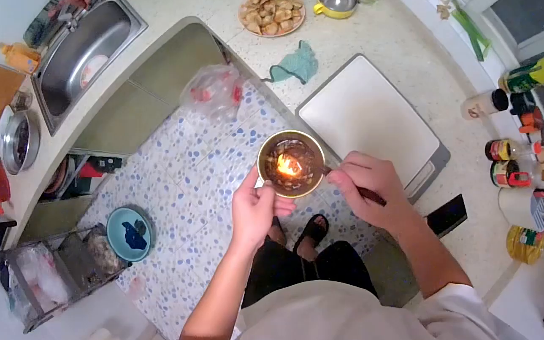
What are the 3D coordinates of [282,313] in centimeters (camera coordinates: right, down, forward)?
(1.8, 25.5, 41.5)

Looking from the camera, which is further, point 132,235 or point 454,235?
point 132,235

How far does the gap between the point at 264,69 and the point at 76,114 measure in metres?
0.676

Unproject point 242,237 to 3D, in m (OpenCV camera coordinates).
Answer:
(-0.046, 0.107, 0.401)

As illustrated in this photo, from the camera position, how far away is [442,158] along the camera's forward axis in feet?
2.235

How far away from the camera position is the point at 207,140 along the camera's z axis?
1483mm

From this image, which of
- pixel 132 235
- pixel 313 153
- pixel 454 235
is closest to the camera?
pixel 313 153

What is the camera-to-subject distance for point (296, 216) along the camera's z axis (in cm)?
146.8

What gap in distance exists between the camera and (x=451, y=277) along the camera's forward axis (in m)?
0.315

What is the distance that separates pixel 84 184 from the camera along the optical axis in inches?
53.04

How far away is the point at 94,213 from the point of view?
4.873ft

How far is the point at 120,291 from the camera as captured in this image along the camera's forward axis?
1386 mm

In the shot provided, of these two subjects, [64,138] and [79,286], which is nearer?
[64,138]

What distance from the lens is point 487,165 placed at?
674mm

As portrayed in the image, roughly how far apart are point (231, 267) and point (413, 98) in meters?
0.698

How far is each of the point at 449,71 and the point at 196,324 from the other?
3.114ft

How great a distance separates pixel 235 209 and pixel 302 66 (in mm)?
457

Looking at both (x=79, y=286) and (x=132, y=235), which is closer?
(x=79, y=286)

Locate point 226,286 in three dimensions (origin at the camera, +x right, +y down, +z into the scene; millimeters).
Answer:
(-73, 186, 383)

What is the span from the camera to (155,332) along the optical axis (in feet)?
4.535

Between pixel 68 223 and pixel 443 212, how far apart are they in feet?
6.438

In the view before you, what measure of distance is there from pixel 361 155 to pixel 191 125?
1344mm

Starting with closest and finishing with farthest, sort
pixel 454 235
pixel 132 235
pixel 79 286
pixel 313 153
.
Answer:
pixel 313 153
pixel 454 235
pixel 79 286
pixel 132 235
